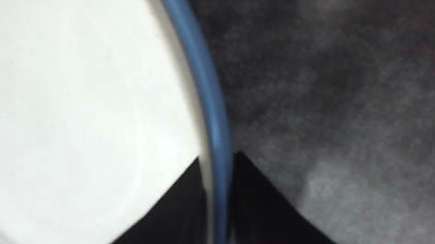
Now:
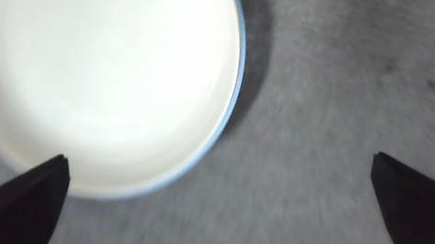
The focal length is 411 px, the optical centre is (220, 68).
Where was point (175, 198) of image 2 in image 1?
out of view
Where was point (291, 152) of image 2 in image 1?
out of view
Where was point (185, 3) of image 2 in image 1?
[135, 66]
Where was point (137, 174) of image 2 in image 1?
out of view
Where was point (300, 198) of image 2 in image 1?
out of view
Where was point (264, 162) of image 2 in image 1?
out of view
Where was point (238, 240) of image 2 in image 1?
out of view
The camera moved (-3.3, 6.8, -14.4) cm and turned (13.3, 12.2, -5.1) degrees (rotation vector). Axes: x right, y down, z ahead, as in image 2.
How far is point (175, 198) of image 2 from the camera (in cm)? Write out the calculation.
Match in image 1: out of view, so can't triangulate
Depth ≈ 28.7 cm
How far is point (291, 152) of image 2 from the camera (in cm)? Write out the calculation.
Match in image 1: out of view, so can't triangulate
Depth ≈ 26.1 cm
